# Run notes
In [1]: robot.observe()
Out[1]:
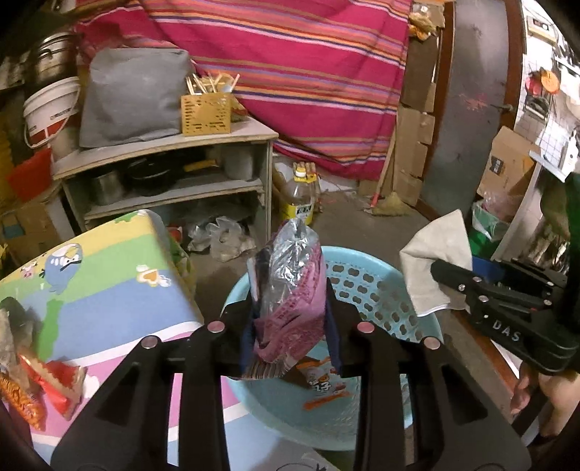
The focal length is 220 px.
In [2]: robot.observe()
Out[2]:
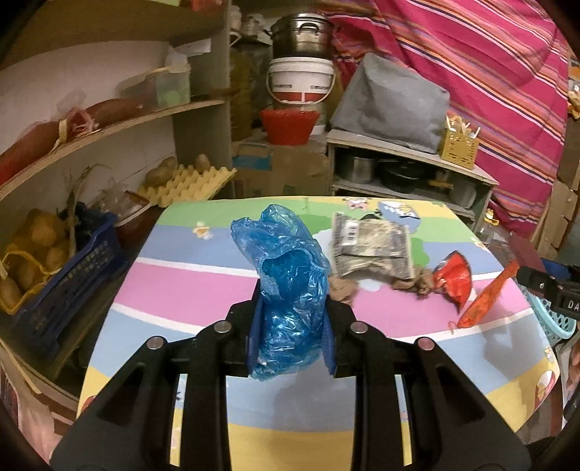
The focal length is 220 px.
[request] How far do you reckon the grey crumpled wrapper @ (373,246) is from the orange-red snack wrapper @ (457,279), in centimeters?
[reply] 14.3 cm.
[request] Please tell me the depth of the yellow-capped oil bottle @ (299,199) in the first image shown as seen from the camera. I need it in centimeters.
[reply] 106.8 cm.
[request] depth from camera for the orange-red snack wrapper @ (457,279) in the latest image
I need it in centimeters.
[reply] 25.5 cm.
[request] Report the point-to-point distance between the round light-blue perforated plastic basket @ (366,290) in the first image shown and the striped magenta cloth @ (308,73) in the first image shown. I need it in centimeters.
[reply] 101.3 cm.
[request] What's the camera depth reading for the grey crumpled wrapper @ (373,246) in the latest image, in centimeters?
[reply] 30.7 cm.
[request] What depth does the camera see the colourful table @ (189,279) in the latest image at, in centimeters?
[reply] 30.1 cm.
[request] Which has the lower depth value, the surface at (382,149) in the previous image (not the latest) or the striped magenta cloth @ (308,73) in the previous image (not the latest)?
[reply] The striped magenta cloth @ (308,73) in the previous image (not the latest).
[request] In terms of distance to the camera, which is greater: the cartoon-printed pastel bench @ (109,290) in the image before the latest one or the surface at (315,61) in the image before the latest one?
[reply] The surface at (315,61) in the image before the latest one.
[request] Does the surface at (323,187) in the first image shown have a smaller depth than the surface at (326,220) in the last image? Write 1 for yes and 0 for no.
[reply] 0
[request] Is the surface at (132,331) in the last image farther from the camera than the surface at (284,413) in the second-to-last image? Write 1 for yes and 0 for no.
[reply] 0
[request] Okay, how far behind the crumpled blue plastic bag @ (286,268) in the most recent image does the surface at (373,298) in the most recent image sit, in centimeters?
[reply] 17.4 cm.
